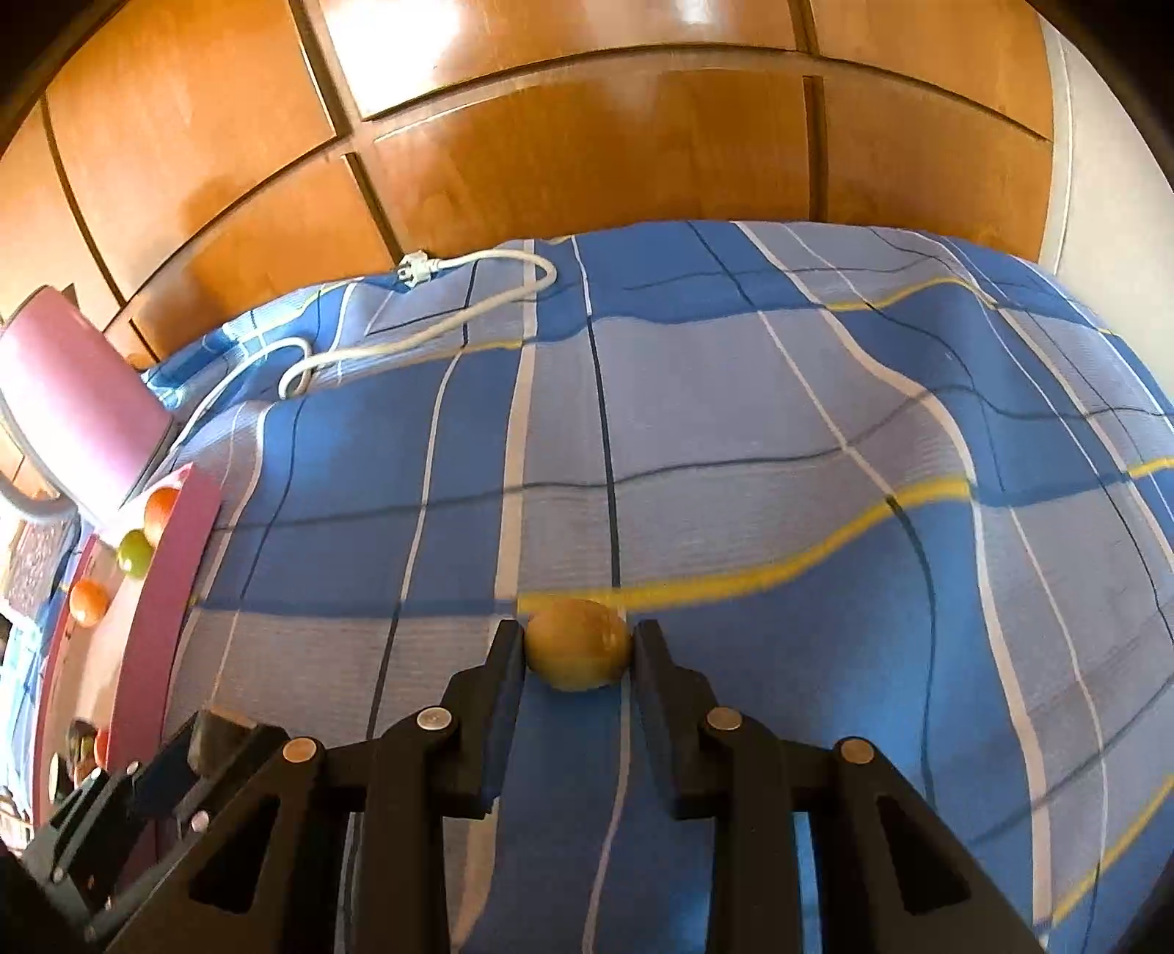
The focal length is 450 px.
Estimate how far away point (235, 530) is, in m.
0.196
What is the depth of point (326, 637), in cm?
14.7
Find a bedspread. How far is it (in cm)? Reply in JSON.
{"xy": [734, 441], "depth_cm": 16.6}
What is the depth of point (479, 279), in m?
0.282
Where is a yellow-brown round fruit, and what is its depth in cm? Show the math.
Pixel: (578, 652)
Opposite edges: (525, 645), (631, 636)
Apparent size = sqrt((631 - 525)**2 + (645 - 636)**2) = 106 px
Real size ~ 2.7 cm
Distance from the camera = focal length * real size / apparent size = 450 * 2.7 / 106 = 11.5 cm
